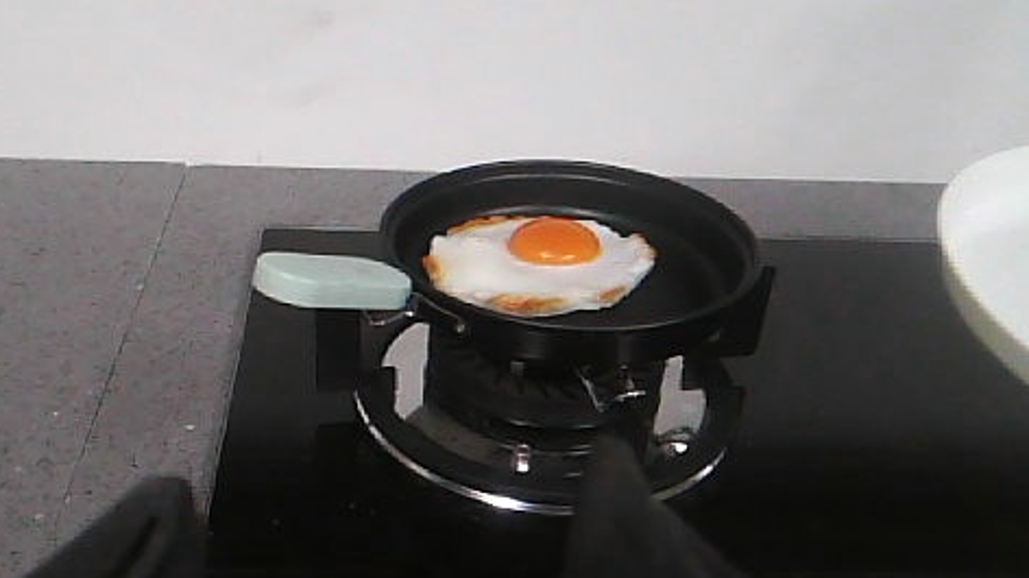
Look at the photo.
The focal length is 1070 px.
Query: Actual length of the pale green handle, please.
Result: 0.060 m.
Query: Estimate the distance from the camera to the fried egg.
Result: 0.472 m.
